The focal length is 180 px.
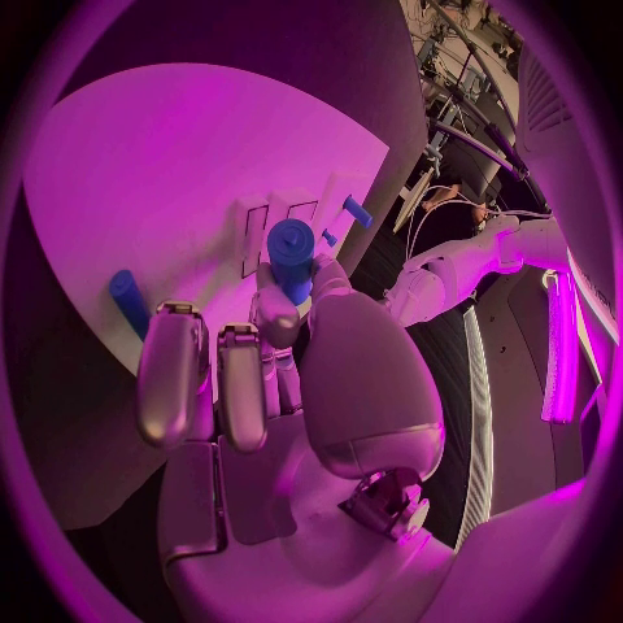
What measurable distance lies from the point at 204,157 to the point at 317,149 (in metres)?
0.103

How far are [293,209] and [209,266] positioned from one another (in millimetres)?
76

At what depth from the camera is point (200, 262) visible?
0.367ft

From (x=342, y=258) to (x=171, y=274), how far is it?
0.437 m

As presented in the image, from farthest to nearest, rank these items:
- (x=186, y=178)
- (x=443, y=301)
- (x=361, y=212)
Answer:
(x=443, y=301), (x=361, y=212), (x=186, y=178)

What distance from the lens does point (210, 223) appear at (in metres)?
0.101

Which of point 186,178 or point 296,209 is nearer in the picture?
point 186,178

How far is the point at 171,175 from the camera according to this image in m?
0.063

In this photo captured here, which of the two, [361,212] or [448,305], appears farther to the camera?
[448,305]

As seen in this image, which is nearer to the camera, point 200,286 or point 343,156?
point 200,286

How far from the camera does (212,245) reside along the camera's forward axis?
0.370 feet

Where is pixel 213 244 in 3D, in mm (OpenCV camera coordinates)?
(-67, -38, 113)

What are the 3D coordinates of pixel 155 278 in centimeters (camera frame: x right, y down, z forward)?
(-9.6, -1.6, 8.5)

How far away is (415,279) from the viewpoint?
29.2 centimetres

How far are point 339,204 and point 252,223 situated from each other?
150 mm

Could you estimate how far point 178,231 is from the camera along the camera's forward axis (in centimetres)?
8.4

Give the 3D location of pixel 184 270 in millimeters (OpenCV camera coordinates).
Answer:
(-85, -22, 104)

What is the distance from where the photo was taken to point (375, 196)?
1.181 ft

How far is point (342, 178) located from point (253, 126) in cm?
13.4

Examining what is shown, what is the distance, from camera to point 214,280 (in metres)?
0.135

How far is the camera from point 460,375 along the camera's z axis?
50.81 inches

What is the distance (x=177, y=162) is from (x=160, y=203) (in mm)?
19

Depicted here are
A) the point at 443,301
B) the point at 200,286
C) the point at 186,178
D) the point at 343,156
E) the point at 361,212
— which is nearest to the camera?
the point at 186,178
